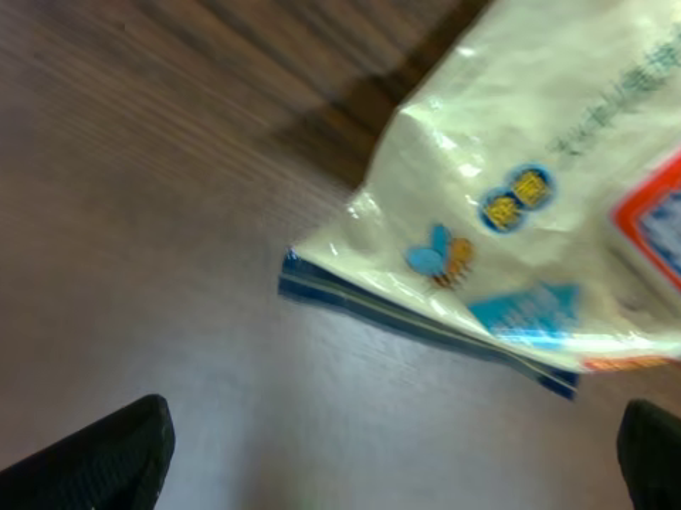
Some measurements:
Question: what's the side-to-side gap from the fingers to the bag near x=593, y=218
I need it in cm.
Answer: 5 to the right

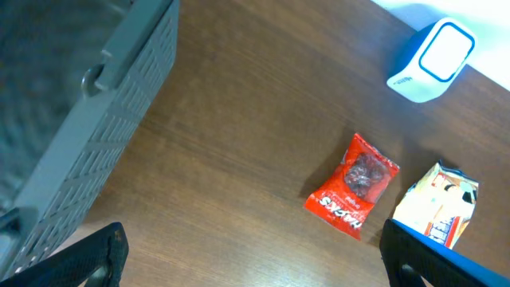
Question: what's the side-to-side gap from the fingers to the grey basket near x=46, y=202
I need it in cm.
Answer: 12 to the left

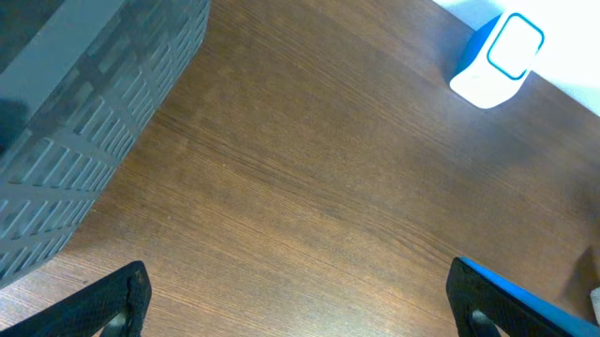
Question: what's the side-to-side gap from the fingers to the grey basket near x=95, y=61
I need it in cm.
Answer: 11 to the left

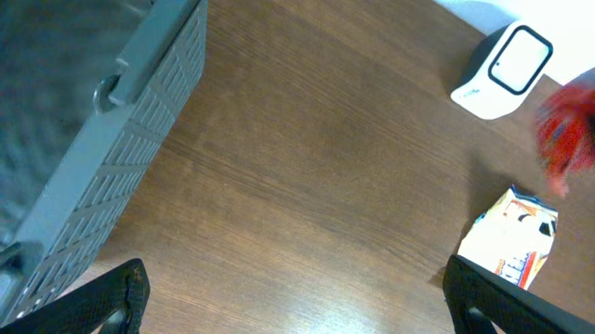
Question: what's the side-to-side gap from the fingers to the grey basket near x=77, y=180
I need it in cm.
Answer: 11 to the left

